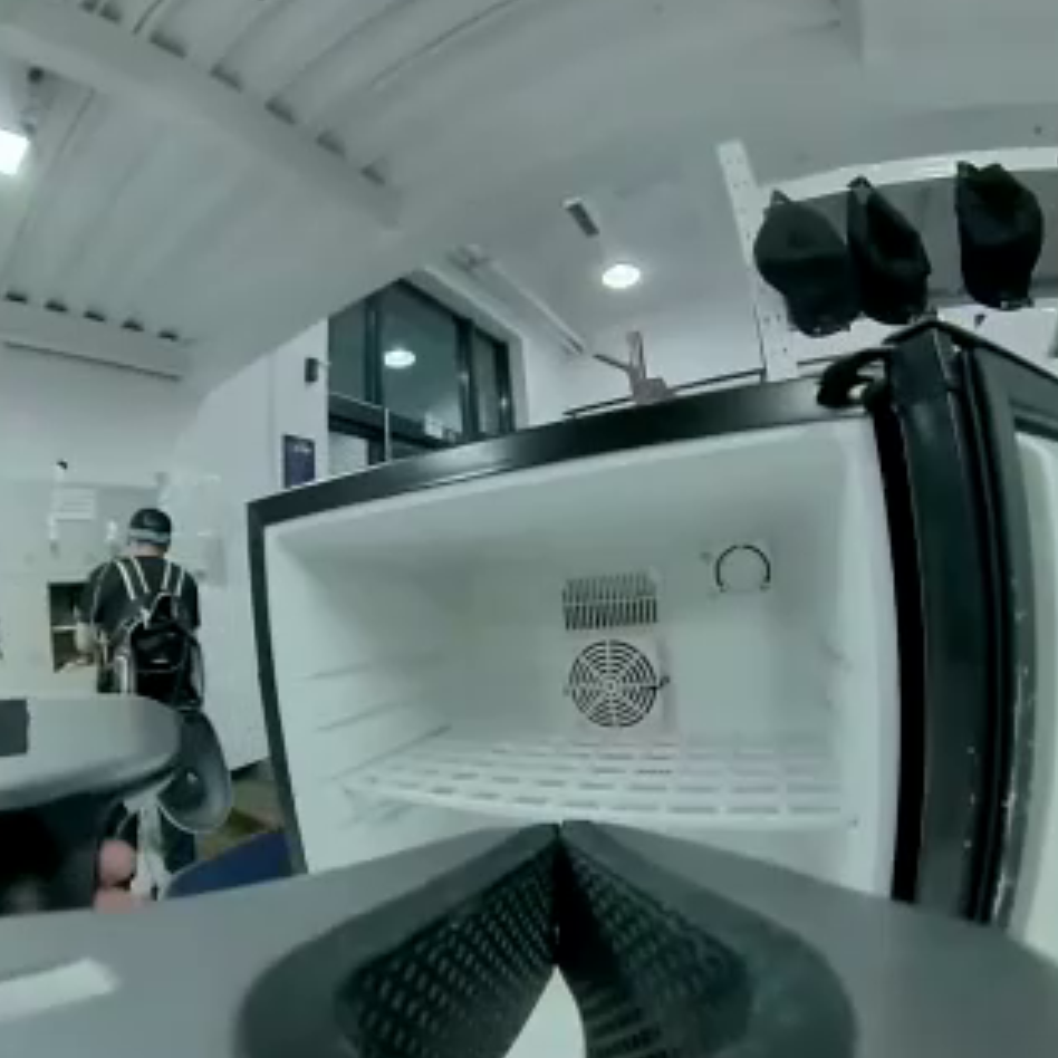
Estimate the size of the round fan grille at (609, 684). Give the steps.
Real span ≈ 9.6 cm
Edges: (567, 684), (661, 684)
Span in pixels = 661 - 567 = 94 px
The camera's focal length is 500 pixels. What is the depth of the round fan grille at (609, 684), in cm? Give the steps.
Distance from the camera = focal length * real span / span in pixels = 500 * 9.6 / 94 = 51.1 cm
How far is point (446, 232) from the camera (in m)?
2.061
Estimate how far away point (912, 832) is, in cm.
21.7
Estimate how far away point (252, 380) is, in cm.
356.0
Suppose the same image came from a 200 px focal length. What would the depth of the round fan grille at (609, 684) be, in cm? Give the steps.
Distance from the camera = focal length * real span / span in pixels = 200 * 9.6 / 94 = 20.4 cm
